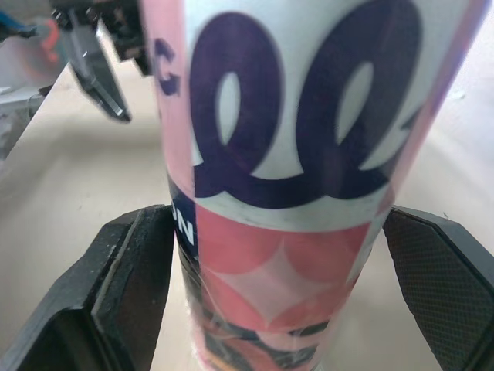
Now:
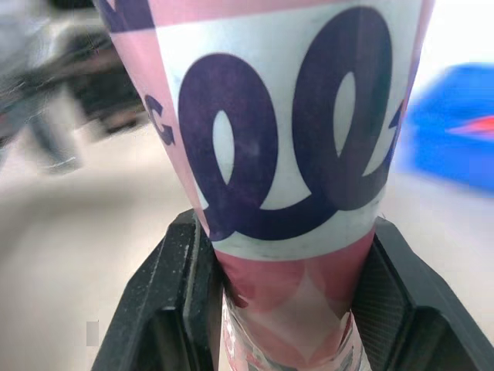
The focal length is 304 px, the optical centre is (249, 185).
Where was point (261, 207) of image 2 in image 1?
moved
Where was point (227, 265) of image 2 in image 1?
on the gripper
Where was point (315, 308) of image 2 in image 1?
moved
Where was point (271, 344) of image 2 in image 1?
moved
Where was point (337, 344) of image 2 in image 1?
on the gripper
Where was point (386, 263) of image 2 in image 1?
on the gripper
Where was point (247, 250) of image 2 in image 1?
moved
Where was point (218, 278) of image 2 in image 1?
on the gripper
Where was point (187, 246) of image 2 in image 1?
on the gripper
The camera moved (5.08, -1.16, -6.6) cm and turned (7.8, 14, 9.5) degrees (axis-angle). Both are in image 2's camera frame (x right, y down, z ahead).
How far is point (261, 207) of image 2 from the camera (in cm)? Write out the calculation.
Match in image 1: it moved, so can't triangulate
Estimated depth ≈ 5.1 cm
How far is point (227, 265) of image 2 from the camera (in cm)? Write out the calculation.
Match in image 1: it moves with the camera, so can't triangulate
Estimated depth ≈ 6.2 cm
